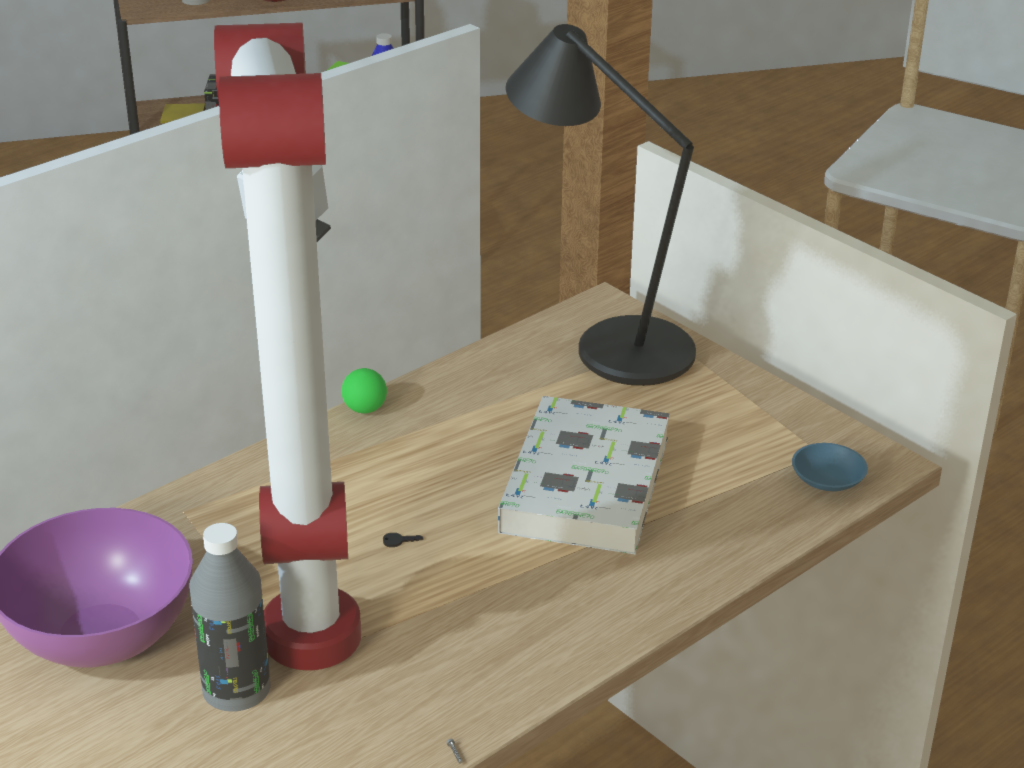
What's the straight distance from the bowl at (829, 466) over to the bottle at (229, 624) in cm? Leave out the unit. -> 74
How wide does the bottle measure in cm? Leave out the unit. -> 6
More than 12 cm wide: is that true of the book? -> Yes
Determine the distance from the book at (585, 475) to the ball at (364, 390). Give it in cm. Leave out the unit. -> 30
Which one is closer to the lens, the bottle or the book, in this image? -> bottle
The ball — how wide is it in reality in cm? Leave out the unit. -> 5
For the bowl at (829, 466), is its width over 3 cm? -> Yes
